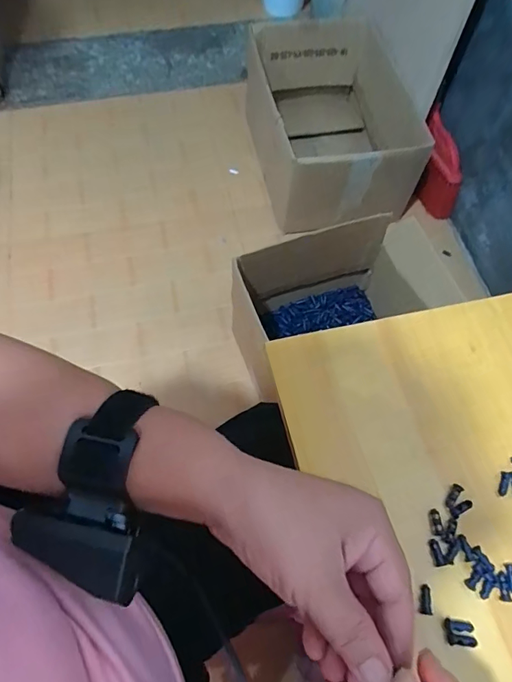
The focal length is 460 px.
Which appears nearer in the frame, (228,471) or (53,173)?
(228,471)

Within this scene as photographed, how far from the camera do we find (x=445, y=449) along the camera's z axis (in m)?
0.325

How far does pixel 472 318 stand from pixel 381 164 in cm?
56.9

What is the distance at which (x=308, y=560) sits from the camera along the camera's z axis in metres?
0.215

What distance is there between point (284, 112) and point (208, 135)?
19.2cm

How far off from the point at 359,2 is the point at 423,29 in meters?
0.293

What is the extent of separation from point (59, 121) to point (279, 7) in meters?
0.733

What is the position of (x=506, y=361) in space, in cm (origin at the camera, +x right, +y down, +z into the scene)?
(19.4, 1.6, 35.5)

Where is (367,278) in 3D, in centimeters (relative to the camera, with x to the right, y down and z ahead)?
(21.5, -12.1, 88.1)

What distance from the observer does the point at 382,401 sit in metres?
0.340

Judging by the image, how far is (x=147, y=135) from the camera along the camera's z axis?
3.604 feet

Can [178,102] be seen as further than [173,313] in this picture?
Yes

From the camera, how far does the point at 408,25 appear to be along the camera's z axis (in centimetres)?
84.5

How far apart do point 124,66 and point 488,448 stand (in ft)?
4.276

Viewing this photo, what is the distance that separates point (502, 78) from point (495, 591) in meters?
0.851

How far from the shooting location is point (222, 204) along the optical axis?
1.025 meters

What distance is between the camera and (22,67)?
1246 mm

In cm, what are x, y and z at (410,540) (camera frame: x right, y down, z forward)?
(10.2, 13.2, 30.3)

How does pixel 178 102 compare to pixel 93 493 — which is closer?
pixel 93 493

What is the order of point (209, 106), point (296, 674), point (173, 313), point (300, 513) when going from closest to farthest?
point (300, 513) < point (296, 674) < point (173, 313) < point (209, 106)

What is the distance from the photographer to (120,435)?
0.773 feet

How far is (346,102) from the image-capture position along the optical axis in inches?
43.74

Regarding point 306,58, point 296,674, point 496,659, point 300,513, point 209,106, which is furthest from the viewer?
point 209,106
